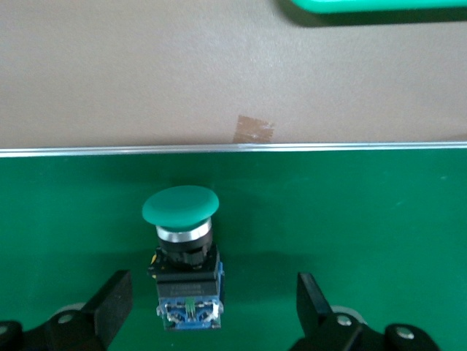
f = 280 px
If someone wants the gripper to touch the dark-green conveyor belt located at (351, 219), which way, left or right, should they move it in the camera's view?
right
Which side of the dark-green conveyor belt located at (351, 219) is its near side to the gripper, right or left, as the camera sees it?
left
